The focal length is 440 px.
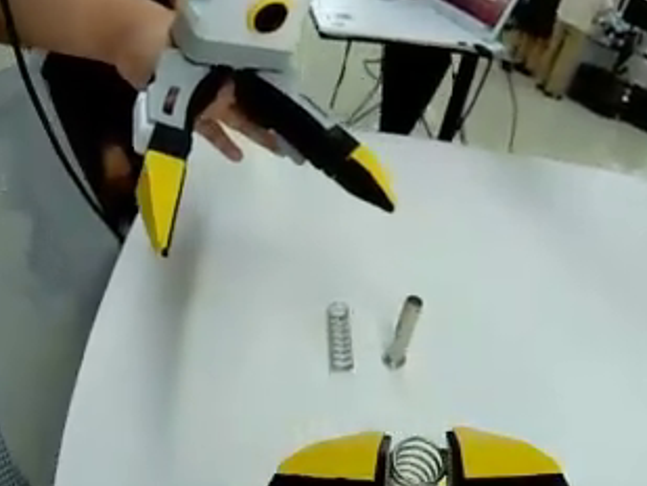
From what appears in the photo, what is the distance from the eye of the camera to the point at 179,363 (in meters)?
0.27

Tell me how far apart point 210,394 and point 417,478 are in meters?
0.18

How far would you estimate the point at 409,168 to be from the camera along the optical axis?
0.54 metres

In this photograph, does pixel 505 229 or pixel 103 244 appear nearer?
pixel 103 244

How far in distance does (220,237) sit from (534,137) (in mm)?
3326

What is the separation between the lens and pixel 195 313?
1.023 feet

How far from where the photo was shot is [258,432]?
0.798 ft

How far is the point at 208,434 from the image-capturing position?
0.777ft

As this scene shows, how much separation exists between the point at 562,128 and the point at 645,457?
3.93 metres

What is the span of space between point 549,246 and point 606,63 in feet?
16.64

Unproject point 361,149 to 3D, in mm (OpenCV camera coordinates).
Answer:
(24, -62, 290)

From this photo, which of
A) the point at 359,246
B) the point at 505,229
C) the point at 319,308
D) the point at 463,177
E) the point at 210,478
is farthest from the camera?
the point at 463,177

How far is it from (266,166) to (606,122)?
16.229 feet

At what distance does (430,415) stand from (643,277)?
0.35 metres

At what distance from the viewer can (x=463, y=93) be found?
0.83m

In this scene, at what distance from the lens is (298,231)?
407 mm

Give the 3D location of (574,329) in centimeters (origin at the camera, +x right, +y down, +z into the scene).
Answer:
(21.7, 7.8, 33.8)

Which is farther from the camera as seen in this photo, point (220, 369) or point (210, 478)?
point (220, 369)

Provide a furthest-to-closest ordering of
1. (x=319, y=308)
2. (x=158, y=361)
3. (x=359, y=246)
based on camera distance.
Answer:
1. (x=359, y=246)
2. (x=319, y=308)
3. (x=158, y=361)

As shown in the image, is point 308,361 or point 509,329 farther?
point 509,329

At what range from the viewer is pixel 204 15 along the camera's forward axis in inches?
8.64

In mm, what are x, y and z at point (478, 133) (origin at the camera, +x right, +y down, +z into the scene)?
(1087, -793, 2959)

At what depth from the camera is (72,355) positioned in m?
0.27
